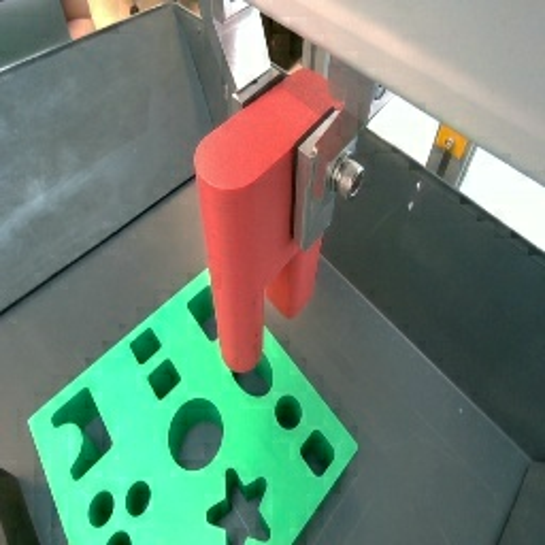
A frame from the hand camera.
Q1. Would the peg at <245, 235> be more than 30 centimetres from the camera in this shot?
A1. no

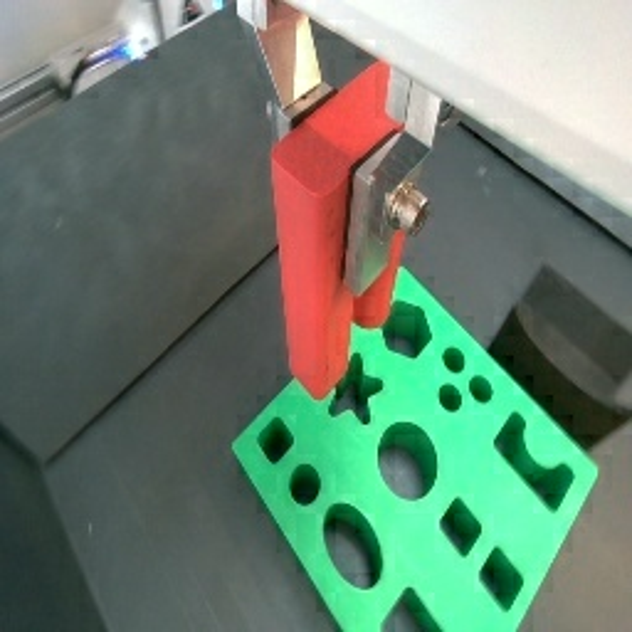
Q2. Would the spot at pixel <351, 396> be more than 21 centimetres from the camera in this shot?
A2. yes

